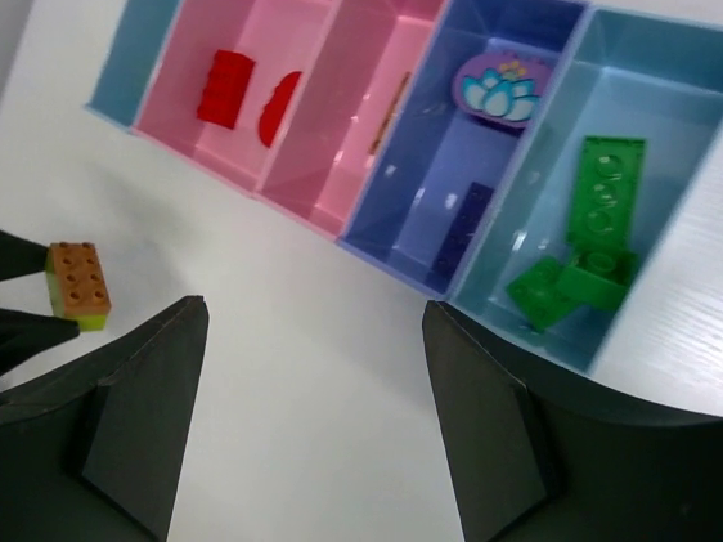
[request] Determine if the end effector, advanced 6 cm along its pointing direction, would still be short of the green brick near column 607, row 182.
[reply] yes
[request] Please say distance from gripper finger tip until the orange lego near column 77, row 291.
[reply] 26.1 cm
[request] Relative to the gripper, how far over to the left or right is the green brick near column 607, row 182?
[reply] right: 16.4 cm
